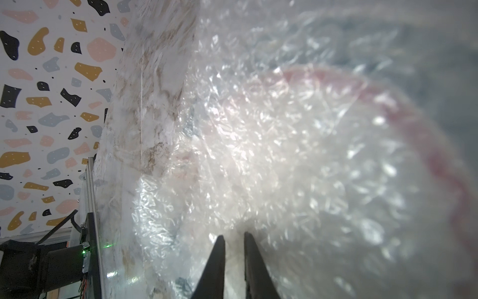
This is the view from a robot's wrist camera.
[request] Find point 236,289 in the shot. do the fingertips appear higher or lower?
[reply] higher
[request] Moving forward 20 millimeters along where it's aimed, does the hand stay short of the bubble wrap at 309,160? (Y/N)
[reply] N
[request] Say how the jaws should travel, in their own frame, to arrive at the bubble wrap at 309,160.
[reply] right: 3.6 centimeters; up: 4.6 centimeters; forward: 0.9 centimeters
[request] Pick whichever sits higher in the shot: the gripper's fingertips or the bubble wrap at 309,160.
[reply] the bubble wrap at 309,160
